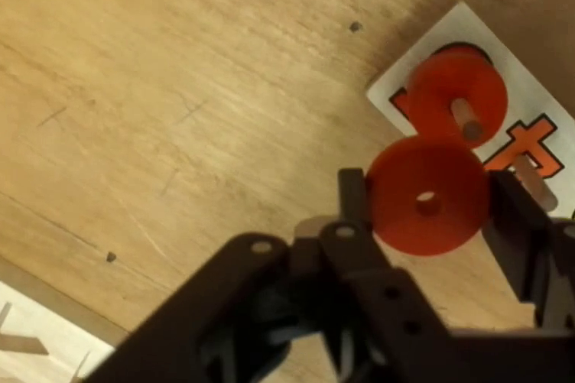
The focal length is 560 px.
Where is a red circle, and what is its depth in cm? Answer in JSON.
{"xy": [423, 222], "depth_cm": 15.9}
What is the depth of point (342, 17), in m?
0.232
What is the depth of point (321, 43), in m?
0.237
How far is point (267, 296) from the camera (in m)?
0.110
